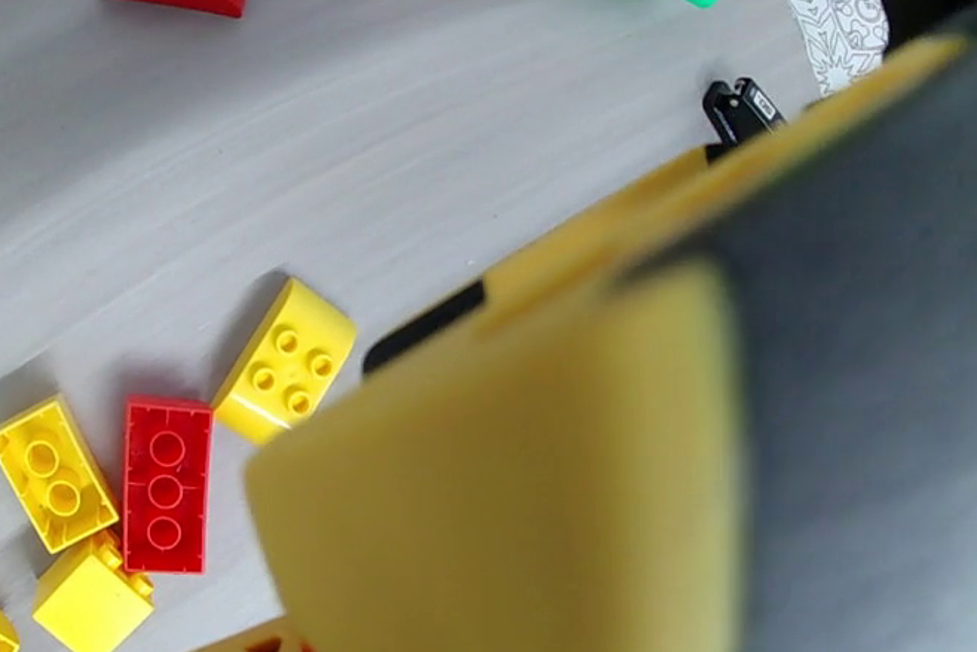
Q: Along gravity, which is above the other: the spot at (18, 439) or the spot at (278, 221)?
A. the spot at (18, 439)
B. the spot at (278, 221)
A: A
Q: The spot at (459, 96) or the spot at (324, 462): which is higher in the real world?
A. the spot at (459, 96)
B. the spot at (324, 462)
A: B
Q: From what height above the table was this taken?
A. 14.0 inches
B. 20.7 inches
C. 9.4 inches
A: C
